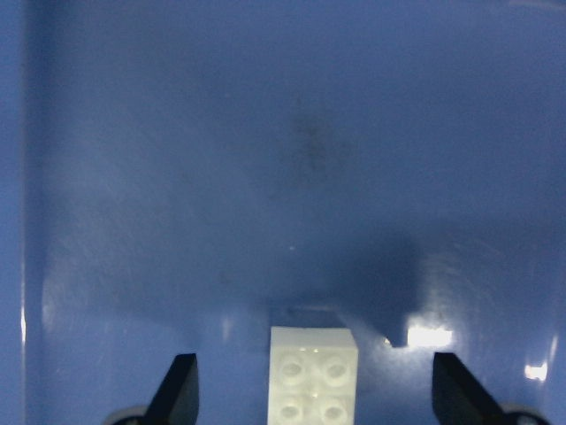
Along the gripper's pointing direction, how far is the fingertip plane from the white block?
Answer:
5 mm
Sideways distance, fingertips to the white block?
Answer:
1 mm to the left
